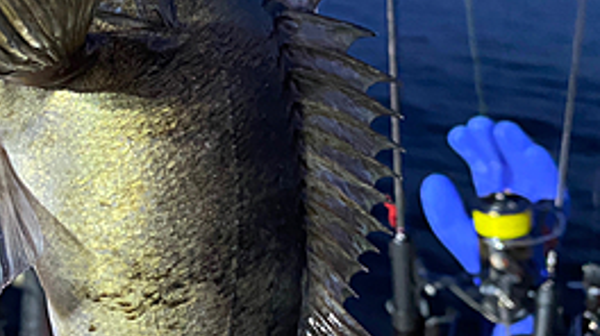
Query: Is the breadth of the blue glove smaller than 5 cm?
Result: no
